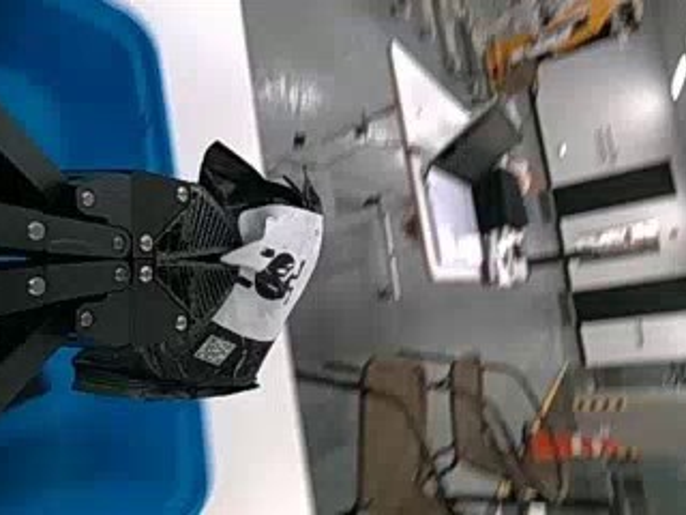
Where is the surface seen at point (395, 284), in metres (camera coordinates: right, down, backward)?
(0.266, 0.133, -2.309)

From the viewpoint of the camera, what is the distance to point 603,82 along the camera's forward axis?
22.123 feet

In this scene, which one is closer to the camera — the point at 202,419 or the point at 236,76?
the point at 202,419

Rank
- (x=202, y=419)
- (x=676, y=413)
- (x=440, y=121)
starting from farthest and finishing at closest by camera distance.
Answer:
(x=676, y=413) > (x=440, y=121) > (x=202, y=419)

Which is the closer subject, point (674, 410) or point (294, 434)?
point (294, 434)

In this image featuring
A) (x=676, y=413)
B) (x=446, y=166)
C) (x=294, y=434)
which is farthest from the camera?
(x=676, y=413)

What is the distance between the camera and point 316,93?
2.240 m

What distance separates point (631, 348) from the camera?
22.920ft

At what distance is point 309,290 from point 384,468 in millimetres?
805

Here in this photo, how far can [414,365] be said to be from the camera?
58.78 inches

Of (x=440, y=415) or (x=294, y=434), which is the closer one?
(x=294, y=434)

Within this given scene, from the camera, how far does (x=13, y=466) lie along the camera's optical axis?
28.0 centimetres

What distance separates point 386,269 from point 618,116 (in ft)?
20.429

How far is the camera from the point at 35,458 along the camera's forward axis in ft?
0.946

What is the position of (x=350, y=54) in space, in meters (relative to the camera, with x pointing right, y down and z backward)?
(0.047, -1.137, -2.601)

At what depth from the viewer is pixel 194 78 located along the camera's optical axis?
17.94 inches

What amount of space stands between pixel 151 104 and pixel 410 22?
3.756 m

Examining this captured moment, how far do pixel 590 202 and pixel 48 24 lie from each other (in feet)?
26.148

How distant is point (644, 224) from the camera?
22.167ft

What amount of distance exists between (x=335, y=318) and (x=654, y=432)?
4217mm

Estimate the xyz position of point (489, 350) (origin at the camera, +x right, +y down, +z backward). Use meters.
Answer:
(1.229, 0.779, -3.791)

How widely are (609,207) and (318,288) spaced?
21.882ft

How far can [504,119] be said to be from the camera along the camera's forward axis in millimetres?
1126
